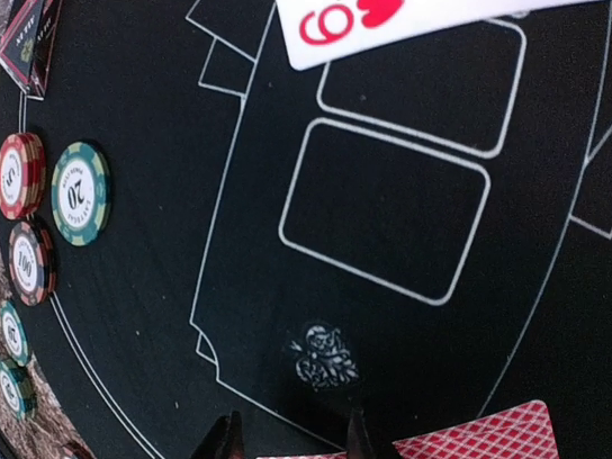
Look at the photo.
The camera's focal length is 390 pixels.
**Tell me the distance from the viewpoint to the point at [77, 217]. I need it in centimeters. Just the number.**
13.0

**Is the point at [61, 183] further back in the scene than the point at [416, 200]? (yes/no)**
Yes

**Range to the point at [108, 212] (centimeters)? Just the number.**
12.5

**What is the Euclidean distance between the point at [393, 74] and the point at [537, 377] (centimeters)? Just the number.**
8.0

